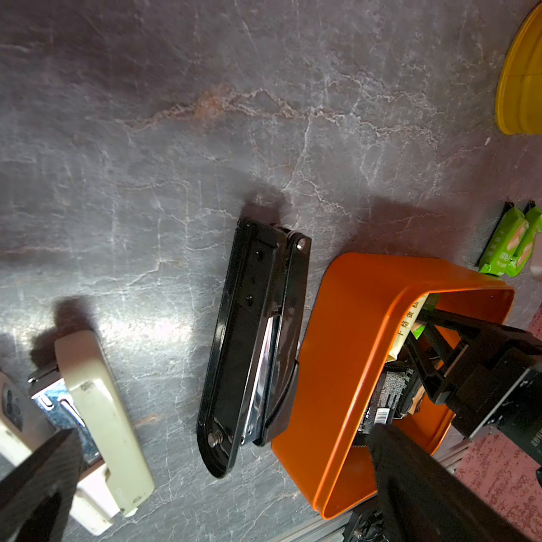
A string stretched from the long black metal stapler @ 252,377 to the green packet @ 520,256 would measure 39.7 centimeters.
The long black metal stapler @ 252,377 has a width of 5.6 centimeters.
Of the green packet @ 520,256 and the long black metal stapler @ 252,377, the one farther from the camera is the green packet.
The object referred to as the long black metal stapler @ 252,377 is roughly 12.9 centimeters long.
